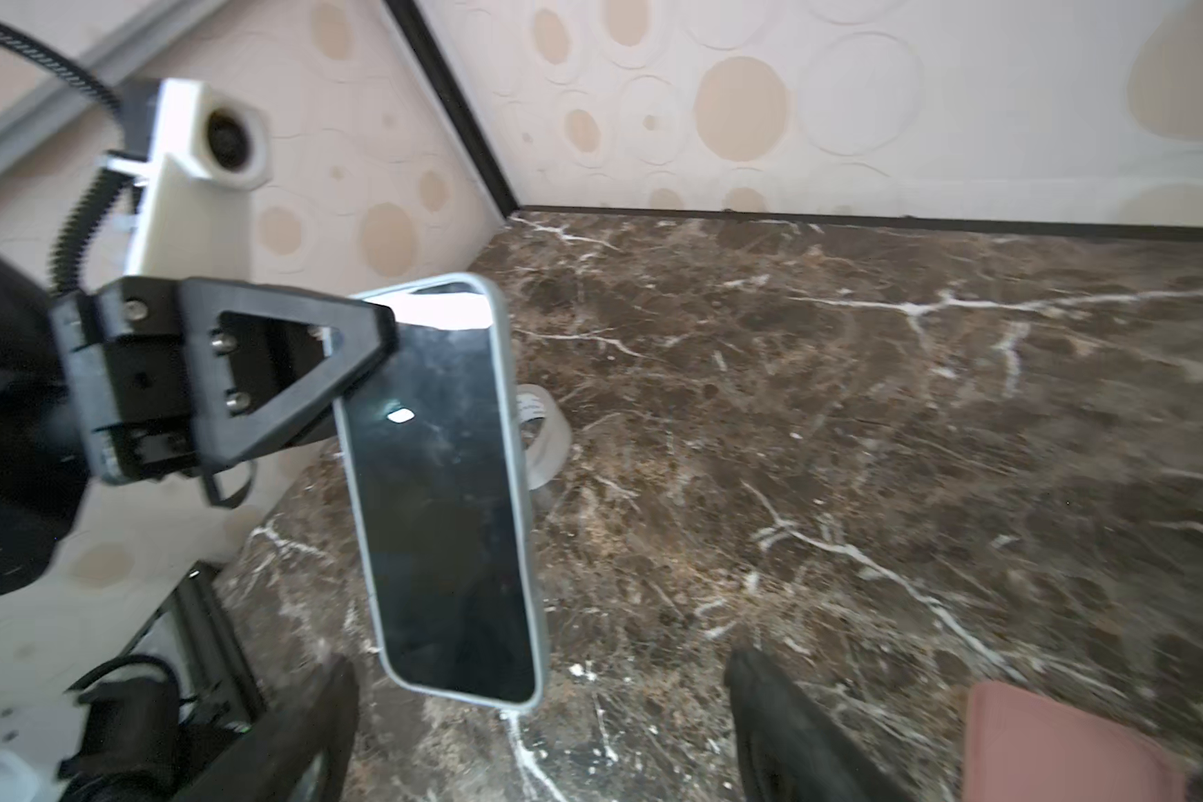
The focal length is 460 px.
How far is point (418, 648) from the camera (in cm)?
18.4
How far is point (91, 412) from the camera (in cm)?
16.1
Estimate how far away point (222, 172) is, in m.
0.190
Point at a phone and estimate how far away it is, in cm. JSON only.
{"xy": [426, 421], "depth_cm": 16.6}
